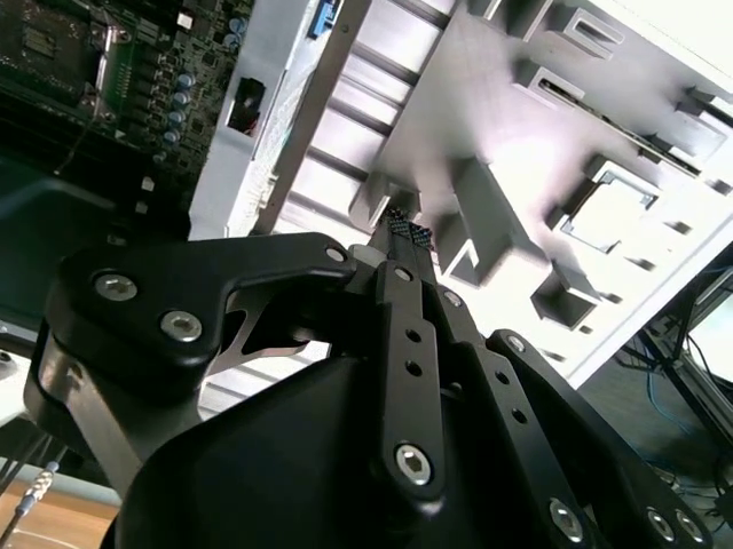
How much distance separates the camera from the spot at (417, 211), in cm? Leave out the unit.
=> 32.0
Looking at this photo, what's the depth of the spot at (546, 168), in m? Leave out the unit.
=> 0.338
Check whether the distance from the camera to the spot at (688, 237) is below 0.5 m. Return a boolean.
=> true
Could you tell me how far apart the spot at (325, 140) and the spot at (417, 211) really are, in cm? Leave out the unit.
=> 8.8
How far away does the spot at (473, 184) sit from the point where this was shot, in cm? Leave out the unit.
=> 31.9
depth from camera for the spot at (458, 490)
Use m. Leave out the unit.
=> 0.071
